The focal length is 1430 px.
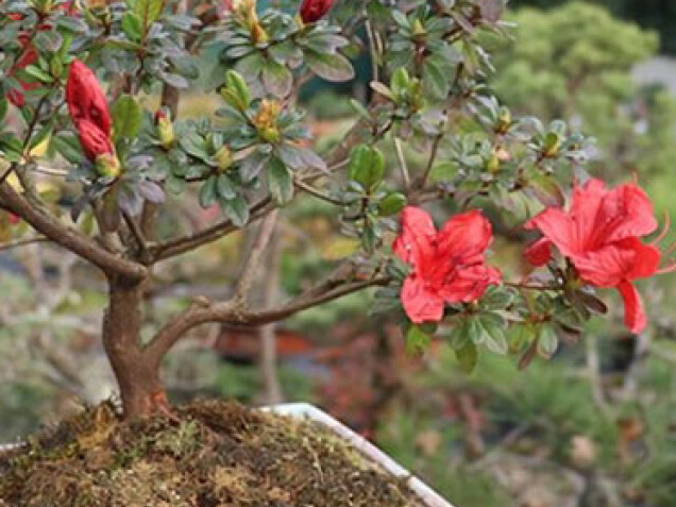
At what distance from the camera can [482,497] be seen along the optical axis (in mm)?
2744

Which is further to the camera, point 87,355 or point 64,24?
point 87,355

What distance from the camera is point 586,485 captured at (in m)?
2.49

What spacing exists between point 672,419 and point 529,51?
2.05m

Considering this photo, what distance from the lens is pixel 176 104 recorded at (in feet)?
3.53

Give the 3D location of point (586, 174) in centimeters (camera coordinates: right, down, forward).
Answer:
(18, -6, 105)

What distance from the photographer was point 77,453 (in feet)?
3.43

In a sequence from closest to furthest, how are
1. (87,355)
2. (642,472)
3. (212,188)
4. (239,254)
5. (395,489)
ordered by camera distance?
(212,188) → (395,489) → (642,472) → (87,355) → (239,254)

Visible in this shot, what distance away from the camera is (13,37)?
887mm

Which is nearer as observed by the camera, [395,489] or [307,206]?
[395,489]

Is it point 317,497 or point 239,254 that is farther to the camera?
point 239,254

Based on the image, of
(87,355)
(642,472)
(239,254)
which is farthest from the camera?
(239,254)

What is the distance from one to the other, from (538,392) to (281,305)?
144 cm

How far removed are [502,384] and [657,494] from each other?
15.6 inches

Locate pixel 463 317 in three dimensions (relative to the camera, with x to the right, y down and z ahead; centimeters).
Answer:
(8, 4, 93)

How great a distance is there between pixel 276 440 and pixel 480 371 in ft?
4.53

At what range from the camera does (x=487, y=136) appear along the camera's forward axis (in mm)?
1040

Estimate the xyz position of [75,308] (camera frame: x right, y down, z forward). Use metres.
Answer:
(-0.66, 0.14, 3.57)

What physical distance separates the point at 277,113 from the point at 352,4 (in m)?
0.18

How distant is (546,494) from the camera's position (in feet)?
10.5

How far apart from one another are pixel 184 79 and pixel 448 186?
22 cm

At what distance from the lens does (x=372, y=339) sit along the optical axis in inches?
124

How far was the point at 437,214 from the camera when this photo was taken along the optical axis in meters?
4.00
